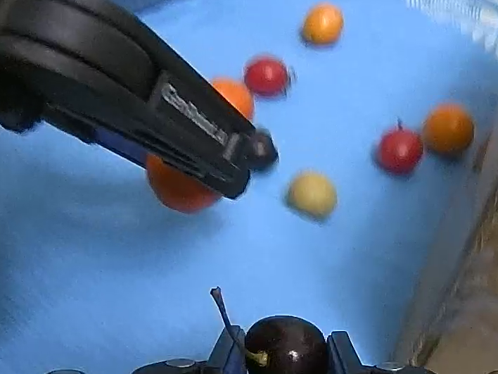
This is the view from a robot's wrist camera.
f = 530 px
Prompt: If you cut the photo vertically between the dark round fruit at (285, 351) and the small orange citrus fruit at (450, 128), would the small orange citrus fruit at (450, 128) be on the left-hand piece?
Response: No

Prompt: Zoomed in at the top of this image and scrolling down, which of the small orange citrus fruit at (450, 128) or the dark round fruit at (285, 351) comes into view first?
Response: The small orange citrus fruit

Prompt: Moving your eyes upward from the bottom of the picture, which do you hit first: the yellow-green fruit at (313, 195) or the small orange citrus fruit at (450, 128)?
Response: The yellow-green fruit

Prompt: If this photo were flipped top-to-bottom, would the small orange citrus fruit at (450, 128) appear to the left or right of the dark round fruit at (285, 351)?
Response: Right

